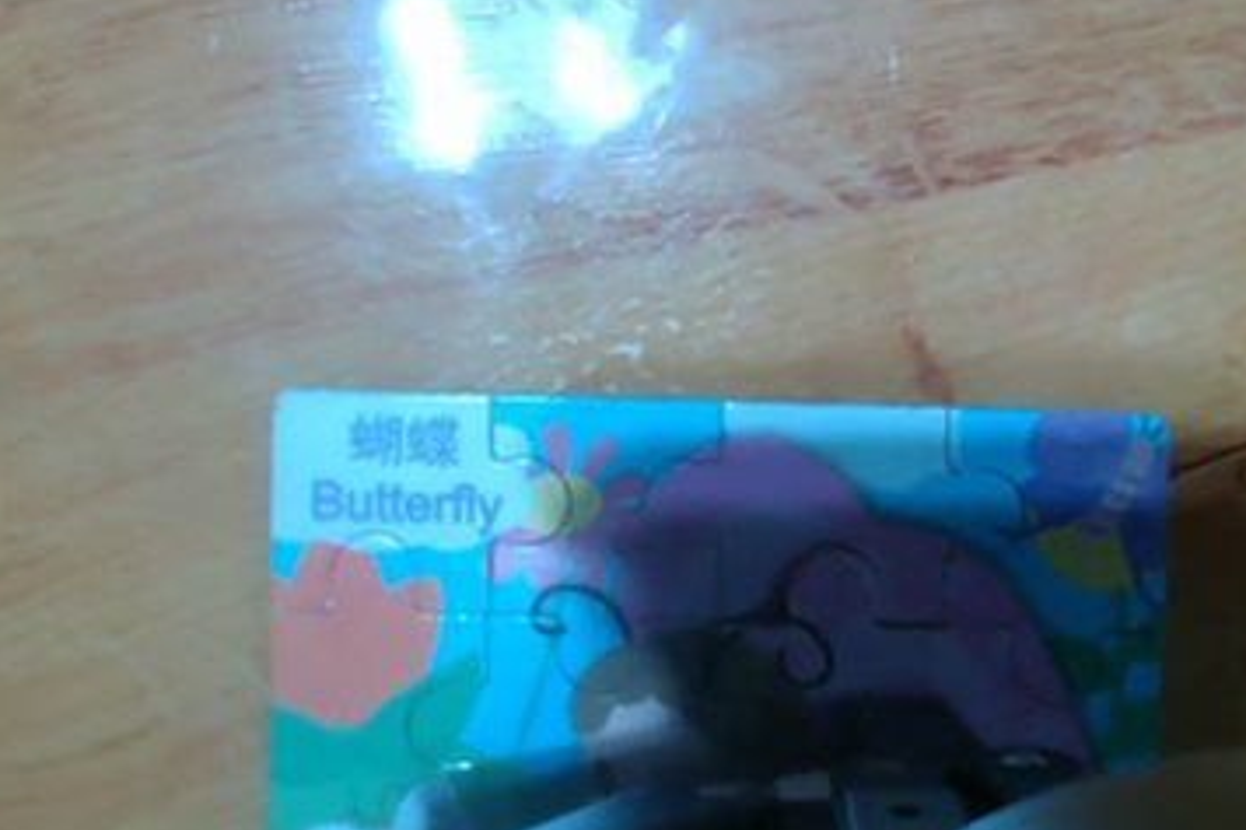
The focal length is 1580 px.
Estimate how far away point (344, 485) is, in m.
0.213
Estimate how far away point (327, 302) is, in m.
0.214
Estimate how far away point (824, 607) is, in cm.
21.6
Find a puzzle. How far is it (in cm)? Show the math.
Location: (593, 579)
Edge pixels: (276, 664), (1158, 674)
Size in the image = √((1158 − 276)² + (674 − 664)²) = 882 px
True size ≈ 12.0 cm
Depth = focal length × true size ÷ size in the image = 1580 × 12.0 ÷ 882 = 21.5 cm
